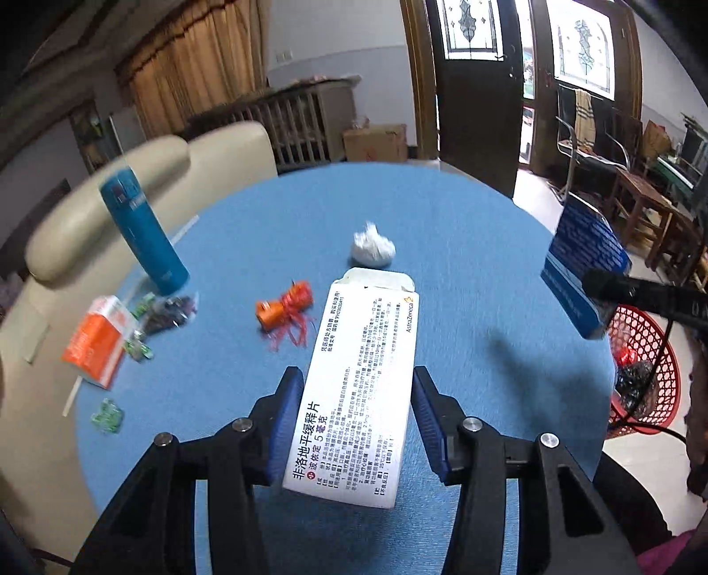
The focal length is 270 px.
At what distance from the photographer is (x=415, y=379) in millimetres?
109

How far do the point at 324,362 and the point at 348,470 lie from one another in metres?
0.044

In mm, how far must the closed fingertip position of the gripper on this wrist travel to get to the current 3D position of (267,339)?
191

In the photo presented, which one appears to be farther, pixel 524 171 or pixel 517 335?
pixel 524 171

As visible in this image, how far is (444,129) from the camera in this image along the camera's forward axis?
1.910 meters

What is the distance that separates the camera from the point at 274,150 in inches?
75.25

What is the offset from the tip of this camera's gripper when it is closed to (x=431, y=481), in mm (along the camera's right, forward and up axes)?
(61, 43, -103)

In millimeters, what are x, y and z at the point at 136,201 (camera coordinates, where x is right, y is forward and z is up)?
(-315, 279, 149)

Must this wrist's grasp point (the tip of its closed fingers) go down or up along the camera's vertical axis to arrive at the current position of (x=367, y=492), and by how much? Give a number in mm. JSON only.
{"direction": "down", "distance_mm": 34}

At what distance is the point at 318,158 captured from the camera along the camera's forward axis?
188.3 centimetres

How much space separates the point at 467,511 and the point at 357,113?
267.5 cm

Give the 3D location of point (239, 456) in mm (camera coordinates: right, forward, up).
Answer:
(-32, 62, -42)

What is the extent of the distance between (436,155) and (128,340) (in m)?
2.593

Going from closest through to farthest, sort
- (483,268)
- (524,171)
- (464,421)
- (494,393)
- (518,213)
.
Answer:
1. (464,421)
2. (494,393)
3. (483,268)
4. (518,213)
5. (524,171)

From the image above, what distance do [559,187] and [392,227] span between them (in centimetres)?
221.5

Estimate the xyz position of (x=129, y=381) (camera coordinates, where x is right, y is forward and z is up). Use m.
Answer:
(-0.314, 0.273, -0.109)

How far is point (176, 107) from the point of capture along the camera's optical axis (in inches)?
87.55

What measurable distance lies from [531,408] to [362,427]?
19.3 cm

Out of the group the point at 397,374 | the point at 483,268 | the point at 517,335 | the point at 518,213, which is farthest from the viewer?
the point at 518,213

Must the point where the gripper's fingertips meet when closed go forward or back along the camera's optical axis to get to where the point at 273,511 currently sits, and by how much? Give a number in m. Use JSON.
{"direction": "forward", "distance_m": 0.038}

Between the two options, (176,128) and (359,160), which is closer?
(359,160)

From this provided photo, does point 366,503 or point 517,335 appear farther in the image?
point 517,335

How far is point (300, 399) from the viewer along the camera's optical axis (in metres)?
0.106

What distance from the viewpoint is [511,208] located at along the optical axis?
41.8cm

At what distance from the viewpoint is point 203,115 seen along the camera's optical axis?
1.660m

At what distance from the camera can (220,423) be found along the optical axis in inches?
9.03

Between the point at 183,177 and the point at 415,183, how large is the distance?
23.33 inches
